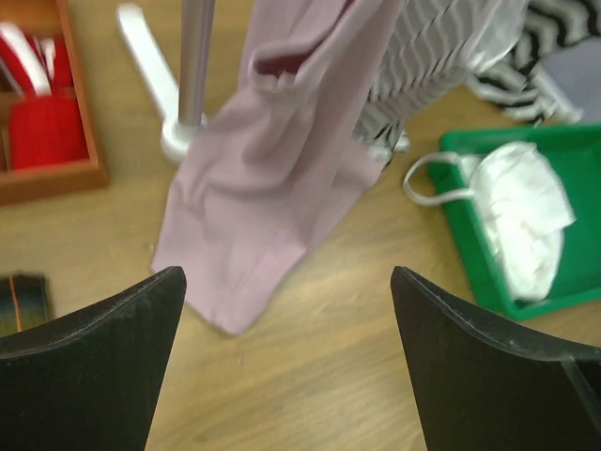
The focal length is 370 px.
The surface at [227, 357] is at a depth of 14.6 inches.
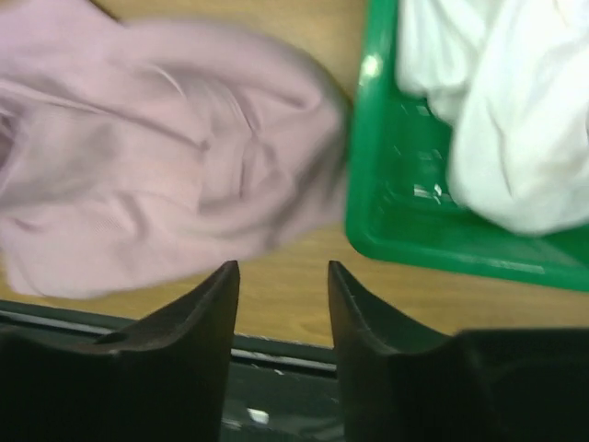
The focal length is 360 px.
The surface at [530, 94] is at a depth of 6.5 inches.
